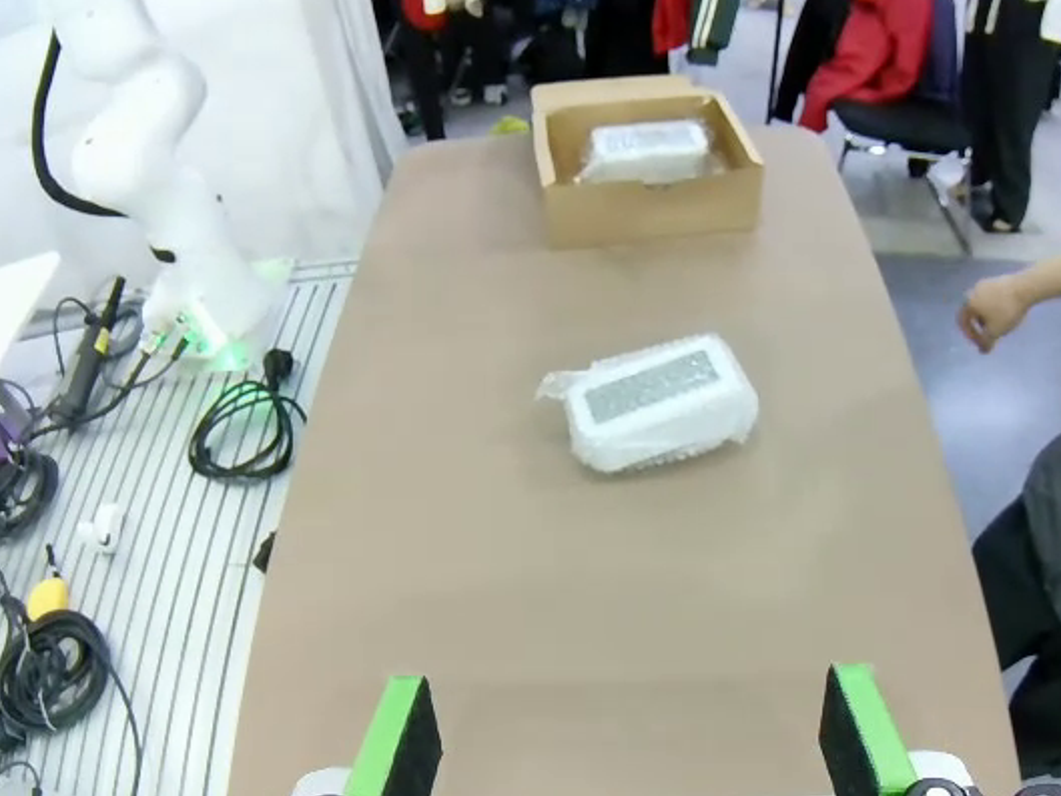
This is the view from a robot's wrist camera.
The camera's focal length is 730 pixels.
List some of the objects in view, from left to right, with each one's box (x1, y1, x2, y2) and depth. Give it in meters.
coiled black cable: [189, 349, 307, 481]; 0.818 m
brown cardboard box: [532, 76, 762, 249]; 0.833 m
bubble-wrapped white package: [538, 335, 758, 473]; 0.579 m
bubble-wrapped white package: [578, 120, 714, 184]; 0.810 m
black office chair: [832, 96, 973, 255]; 1.897 m

